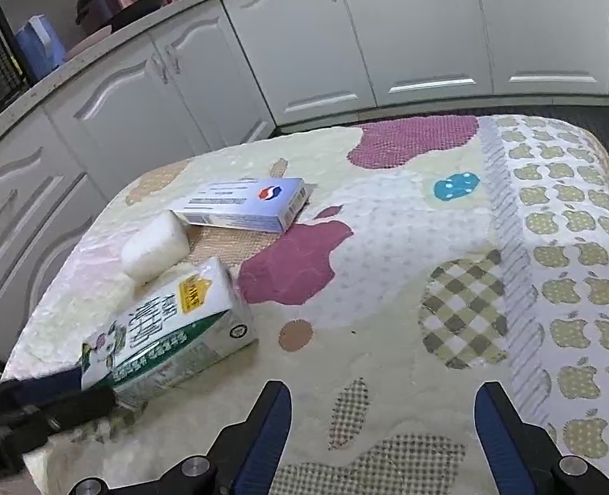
(1) I'm trying to tell which is farther from the camera, the spot at [220, 19] or the spot at [579, 347]. Reply in plain English.
Solution: Depth comparison of the spot at [220, 19] and the spot at [579, 347]: the farther is the spot at [220, 19].
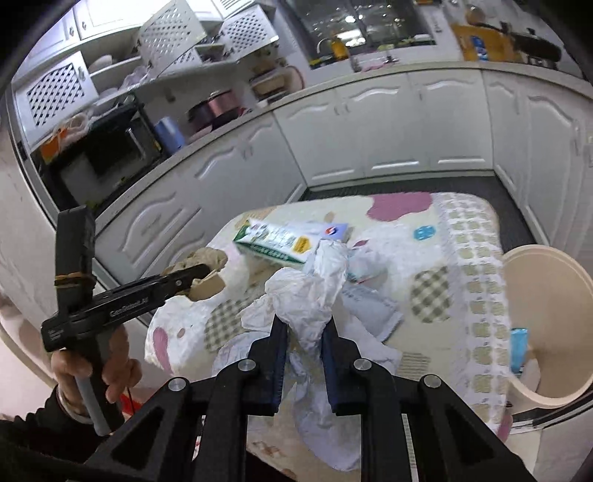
(2) I'm trying to tell which is farther from the camera, the spot at [471, 378] or the spot at [262, 427]. Reply in plain English.
Solution: Depth comparison of the spot at [471, 378] and the spot at [262, 427]: the farther is the spot at [262, 427].
